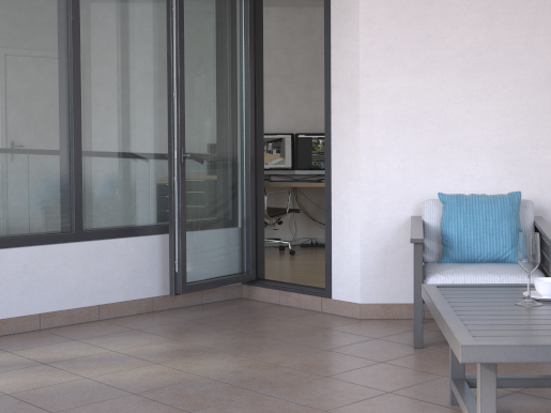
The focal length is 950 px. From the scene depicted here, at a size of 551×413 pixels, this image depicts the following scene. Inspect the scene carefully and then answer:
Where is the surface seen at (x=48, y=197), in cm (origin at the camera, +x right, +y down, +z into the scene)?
(-136, -6, 581)

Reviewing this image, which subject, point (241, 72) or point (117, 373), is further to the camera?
point (241, 72)

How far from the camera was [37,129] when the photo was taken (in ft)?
18.8

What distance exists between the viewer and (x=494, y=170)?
5804 millimetres

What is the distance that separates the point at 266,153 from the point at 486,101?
500 cm

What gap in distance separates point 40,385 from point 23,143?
1.75m

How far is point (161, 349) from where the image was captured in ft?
17.0

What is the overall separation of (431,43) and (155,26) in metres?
1.82

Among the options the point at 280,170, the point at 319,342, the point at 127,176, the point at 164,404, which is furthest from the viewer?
the point at 280,170

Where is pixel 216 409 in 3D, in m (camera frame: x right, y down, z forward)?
(-0.24, 0.85, 4.03)

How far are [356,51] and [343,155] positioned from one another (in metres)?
0.65

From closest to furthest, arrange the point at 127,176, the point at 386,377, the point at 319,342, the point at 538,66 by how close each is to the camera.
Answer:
the point at 386,377
the point at 319,342
the point at 538,66
the point at 127,176

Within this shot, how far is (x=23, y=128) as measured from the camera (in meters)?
5.67

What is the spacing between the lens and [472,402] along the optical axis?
11.9 ft

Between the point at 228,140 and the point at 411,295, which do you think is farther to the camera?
the point at 228,140

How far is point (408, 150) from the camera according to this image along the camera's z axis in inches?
229

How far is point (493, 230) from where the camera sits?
17.5ft

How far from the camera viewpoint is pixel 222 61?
6.36 meters

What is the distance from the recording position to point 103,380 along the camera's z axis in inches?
179

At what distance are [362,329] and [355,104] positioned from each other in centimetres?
138

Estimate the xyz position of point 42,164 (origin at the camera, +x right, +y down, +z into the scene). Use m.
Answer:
(-1.39, -0.25, 5.77)

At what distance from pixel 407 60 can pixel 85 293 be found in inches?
96.4

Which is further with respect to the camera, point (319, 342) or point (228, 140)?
point (228, 140)
